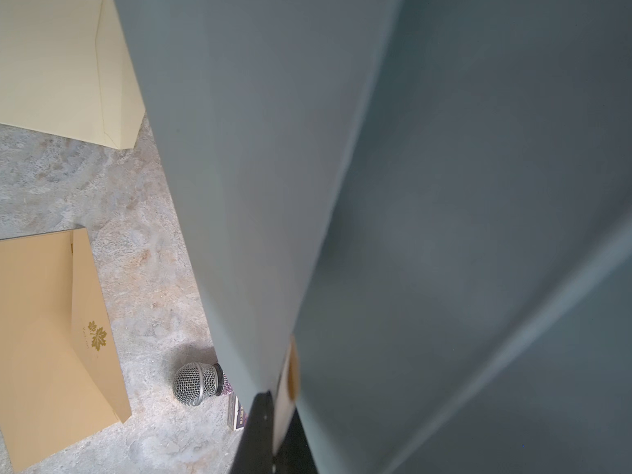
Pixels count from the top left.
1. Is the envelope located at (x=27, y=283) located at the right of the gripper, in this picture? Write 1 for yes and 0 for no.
0
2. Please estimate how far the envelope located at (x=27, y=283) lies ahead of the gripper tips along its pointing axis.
17.3 cm
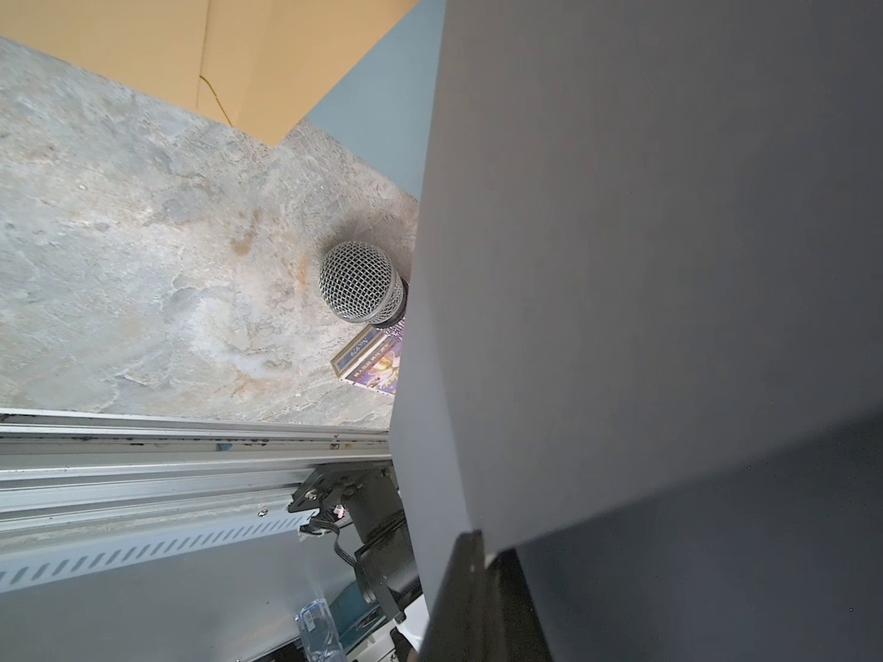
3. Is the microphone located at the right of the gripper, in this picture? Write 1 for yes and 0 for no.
0
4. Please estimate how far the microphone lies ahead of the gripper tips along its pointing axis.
17.3 cm
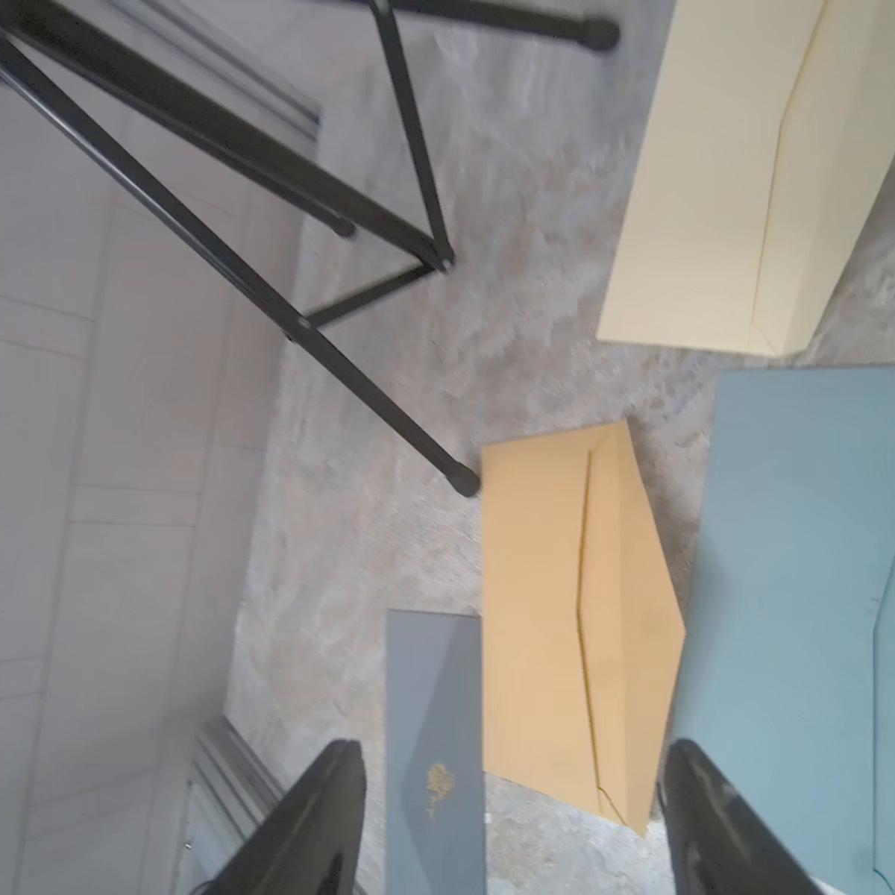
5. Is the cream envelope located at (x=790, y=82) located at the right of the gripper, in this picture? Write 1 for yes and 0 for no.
1
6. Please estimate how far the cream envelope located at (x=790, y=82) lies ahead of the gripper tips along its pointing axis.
26.0 cm
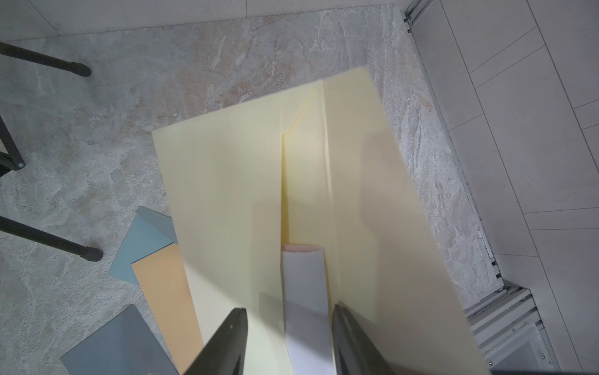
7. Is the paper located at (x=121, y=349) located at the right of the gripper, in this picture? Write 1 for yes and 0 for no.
0
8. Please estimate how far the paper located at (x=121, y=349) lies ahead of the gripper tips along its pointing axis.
12.1 cm
